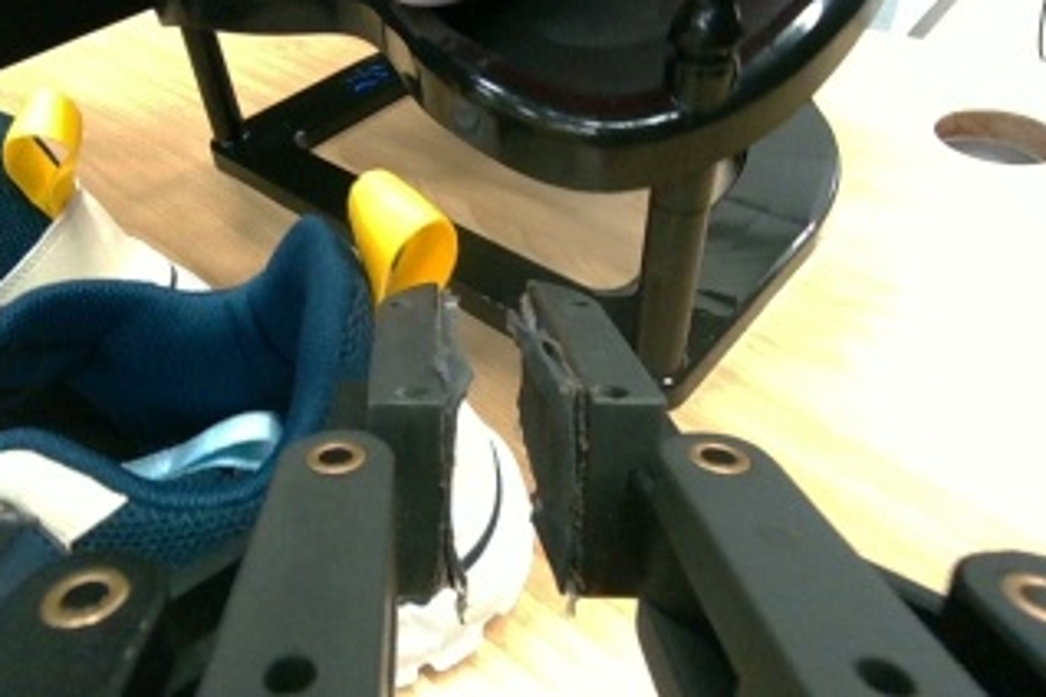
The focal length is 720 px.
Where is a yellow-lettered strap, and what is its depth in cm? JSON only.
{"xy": [44, 133], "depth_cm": 19.2}
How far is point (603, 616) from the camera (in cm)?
18.6
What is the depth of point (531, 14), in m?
0.209
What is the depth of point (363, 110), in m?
0.389
